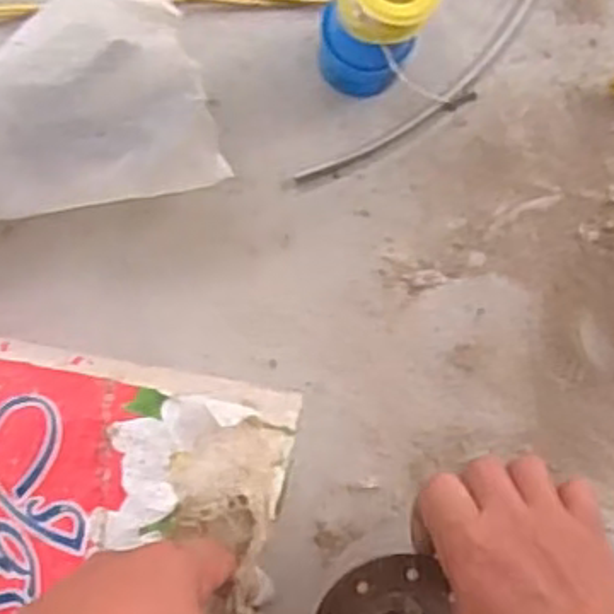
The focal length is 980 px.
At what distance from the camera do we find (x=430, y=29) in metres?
0.635

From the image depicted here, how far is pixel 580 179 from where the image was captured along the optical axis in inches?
24.51

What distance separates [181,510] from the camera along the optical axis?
16.00 inches

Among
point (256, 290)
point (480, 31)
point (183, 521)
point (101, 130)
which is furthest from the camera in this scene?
point (480, 31)

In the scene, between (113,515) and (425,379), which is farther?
(425,379)

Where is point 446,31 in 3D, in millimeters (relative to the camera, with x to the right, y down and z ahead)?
(87, -173, 638)

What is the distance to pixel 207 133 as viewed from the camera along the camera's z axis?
54.1 cm

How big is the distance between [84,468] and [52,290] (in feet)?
0.520

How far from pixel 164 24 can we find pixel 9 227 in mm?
148

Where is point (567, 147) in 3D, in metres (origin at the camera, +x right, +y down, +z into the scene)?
(0.160, -0.098, 0.626)

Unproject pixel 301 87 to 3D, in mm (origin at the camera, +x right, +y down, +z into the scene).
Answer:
(-4, -134, 613)

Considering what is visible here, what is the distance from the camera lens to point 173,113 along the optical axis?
0.530 metres

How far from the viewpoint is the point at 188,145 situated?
1.774 feet

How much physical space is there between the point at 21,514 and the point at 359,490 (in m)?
0.206

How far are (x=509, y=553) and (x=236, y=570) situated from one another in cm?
12.8

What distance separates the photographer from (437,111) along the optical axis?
621 millimetres

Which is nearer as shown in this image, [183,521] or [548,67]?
[183,521]

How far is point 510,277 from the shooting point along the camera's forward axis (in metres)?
0.598

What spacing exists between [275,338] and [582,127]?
0.237 metres

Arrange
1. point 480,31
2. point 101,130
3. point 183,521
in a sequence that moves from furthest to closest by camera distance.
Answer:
point 480,31, point 101,130, point 183,521

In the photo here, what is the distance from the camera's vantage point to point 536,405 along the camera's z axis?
0.574 metres

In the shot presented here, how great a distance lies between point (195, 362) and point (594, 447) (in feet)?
0.771
